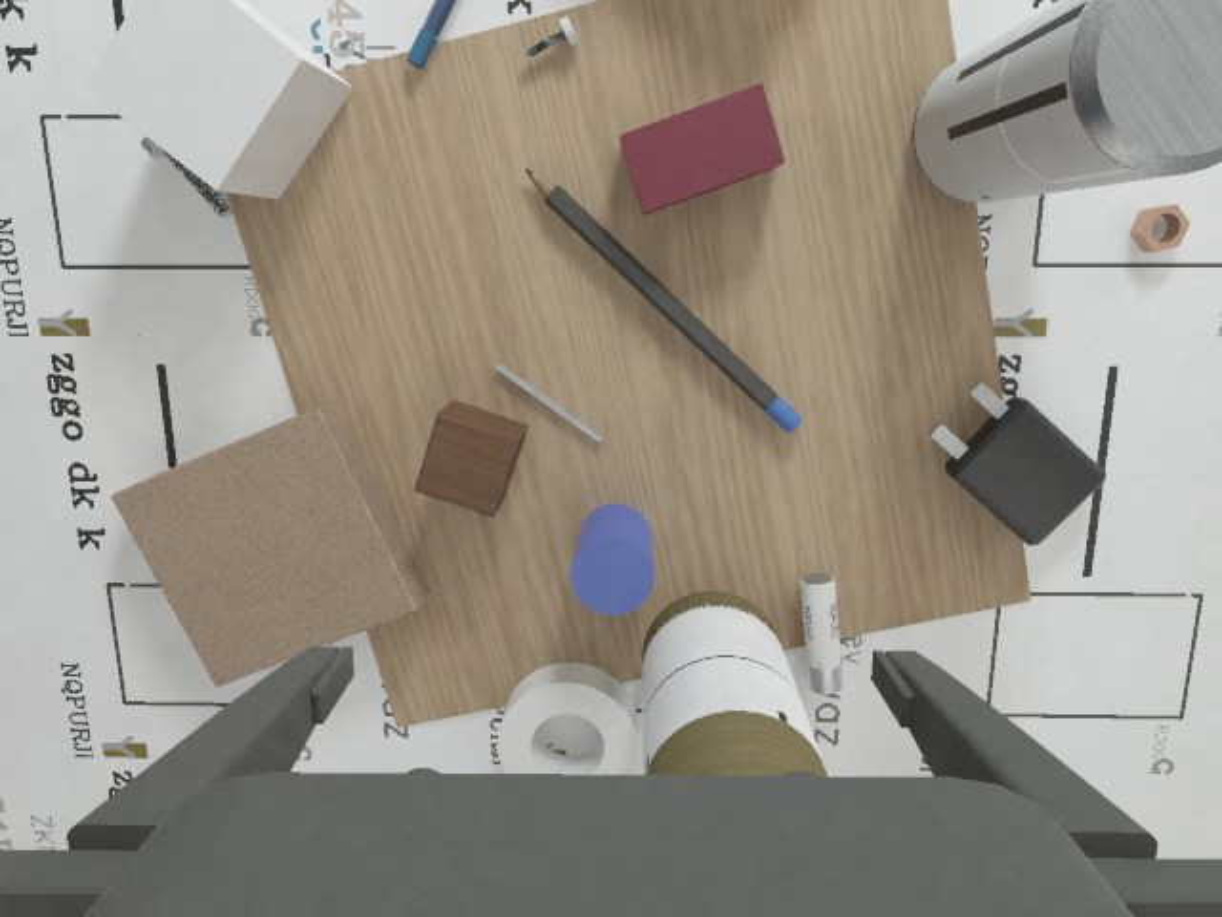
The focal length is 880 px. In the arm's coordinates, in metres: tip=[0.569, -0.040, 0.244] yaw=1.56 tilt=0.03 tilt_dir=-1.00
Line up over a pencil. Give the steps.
Pencil: pixel (665, 302)
Where the gripper would land: (629, 410)
Gap right in the picture: about 0.014 m
Gap up in the picture: about 0.044 m
Picture right, in the arm's axes = (cos(yaw), sin(yaw)) = (cos(1.56), sin(1.56)) = (0.011, 1.000)
Picture up, in the arm's axes = (-sin(yaw), cos(yaw)) = (-1.000, 0.011)
Move = gap right * picture right + gap up * picture up = 0.014 * (0.011, 1.000) + 0.044 * (-1.000, 0.011) = (-0.044, 0.014) m
New position = tip + move = (0.569, -0.040) + (-0.044, 0.014) = (0.525, -0.026) m
Distance to move = sqrt((-0.044)^2 + 0.014^2) = 0.046 m
Already lined up (within 0.02 m)? 0.046 >= 0.02, so no
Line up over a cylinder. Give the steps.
Cylinder: pixel (613, 560)
Where the gripper would land: (629, 410)
Gap right in the picture: about -0.004 m
Gap up in the picture: about -0.050 m
Picture right, in the arm's axes = (cos(yaw), sin(yaw)) = (cos(1.56), sin(1.56)) = (0.011, 1.000)
Picture up, in the arm's axes = (-sin(yaw), cos(yaw)) = (-1.000, 0.011)
Move = gap right * picture right + gap up * picture up = -0.004 * (0.011, 1.000) + (-0.050) * (-1.000, 0.011) = (0.050, -0.005) m
New position = tip + move = (0.569, -0.040) + (0.050, -0.005) = (0.619, -0.045) m
Distance to move = sqrt(0.050^2 + (-0.005)^2) = 0.050 m
Already lined up (within 0.02 m)? 0.050 >= 0.02, so no
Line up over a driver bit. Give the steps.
Driver bit: pixel (548, 404)
Where the gripper would land: (629, 410)
Gap right in the picture: about -0.033 m
Gap up in the picture: about 0.003 m
Picture right, in the arm's axes = (cos(yaw), sin(yaw)) = (cos(1.56), sin(1.56)) = (0.011, 1.000)
Picture up, in the arm's axes = (-sin(yaw), cos(yaw)) = (-1.000, 0.011)
Move = gap right * picture right + gap up * picture up = -0.033 * (0.011, 1.000) + 0.003 * (-1.000, 0.011) = (-0.003, -0.033) m
New position = tip + move = (0.569, -0.040) + (-0.003, -0.033) = (0.566, -0.073) m
Distance to move = sqrt((-0.003)^2 + (-0.033)^2) = 0.033 m
Already lined up (within 0.02 m)? 0.033 >= 0.02, so no
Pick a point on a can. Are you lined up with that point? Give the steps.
Can: pixel (1077, 102)
Where the gripper would land: (629, 410)
Gap right in the picture: about 0.108 m
Gap up in the picture: about 0.099 m
Picture right, in the arm's axes = (cos(yaw), sin(yaw)) = (cos(1.56), sin(1.56)) = (0.011, 1.000)
Picture up, in the arm's axes = (-sin(yaw), cos(yaw)) = (-1.000, 0.011)
Move = gap right * picture right + gap up * picture up = 0.108 * (0.011, 1.000) + 0.099 * (-1.000, 0.011) = (-0.098, 0.109) m
New position = tip + move = (0.569, -0.040) + (-0.098, 0.109) = (0.471, 0.069) m
Distance to move = sqrt((-0.098)^2 + 0.109^2) = 0.147 m
Lined up (within 0.02 m)? 0.147 >= 0.02, so no
